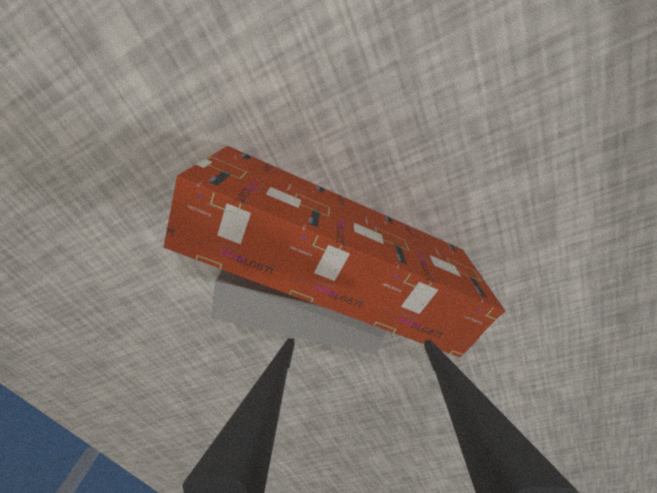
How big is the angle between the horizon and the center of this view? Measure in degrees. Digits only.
61
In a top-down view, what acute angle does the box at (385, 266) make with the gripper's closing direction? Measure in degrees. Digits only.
25
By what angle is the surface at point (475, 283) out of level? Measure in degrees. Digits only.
90
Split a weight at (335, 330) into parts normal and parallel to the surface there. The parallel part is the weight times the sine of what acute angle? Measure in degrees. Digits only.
0
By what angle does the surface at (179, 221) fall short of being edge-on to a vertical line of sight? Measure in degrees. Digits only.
90
